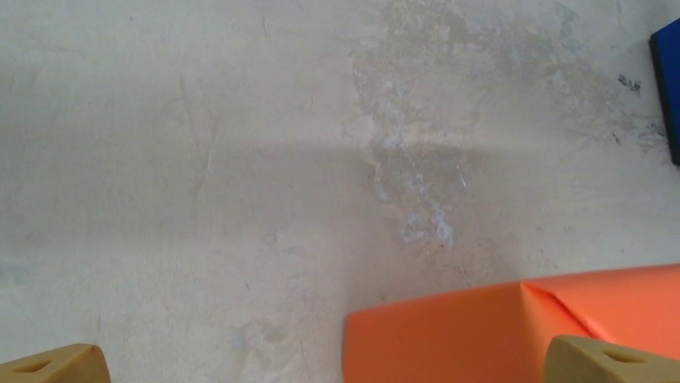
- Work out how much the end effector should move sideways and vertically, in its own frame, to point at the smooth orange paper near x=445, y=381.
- right by 4.8cm, down by 6.5cm
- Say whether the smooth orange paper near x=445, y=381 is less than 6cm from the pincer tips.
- nope
